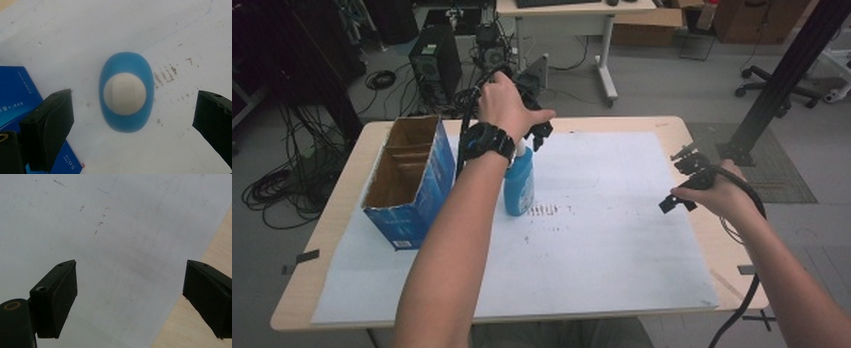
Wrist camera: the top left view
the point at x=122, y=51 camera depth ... 11.8 inches.
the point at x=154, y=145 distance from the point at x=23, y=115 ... 9.7 inches.
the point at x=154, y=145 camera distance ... 12.5 inches.
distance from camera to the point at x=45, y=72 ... 12.6 inches.
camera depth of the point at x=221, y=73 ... 11.4 inches.
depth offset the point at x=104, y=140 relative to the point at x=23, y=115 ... 2.7 inches.
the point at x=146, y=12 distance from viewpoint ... 11.4 inches.
